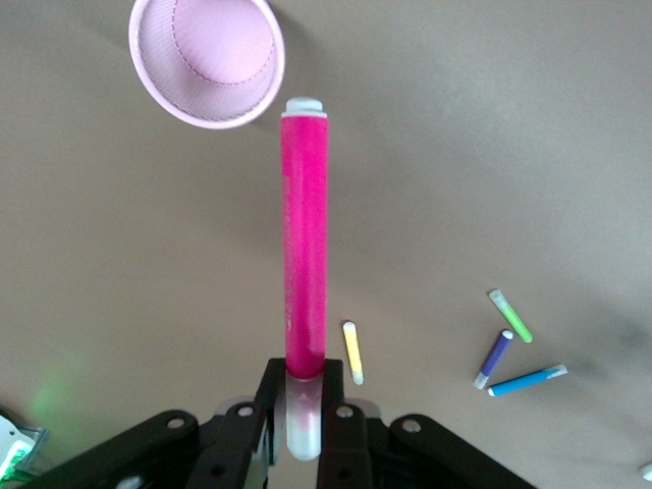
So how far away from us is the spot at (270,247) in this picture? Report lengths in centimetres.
44.2
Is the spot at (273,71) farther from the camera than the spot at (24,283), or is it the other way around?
spot at (24,283)
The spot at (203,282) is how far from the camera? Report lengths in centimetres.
46.0
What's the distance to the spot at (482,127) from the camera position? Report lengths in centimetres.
38.9
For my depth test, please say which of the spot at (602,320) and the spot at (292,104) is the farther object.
spot at (602,320)
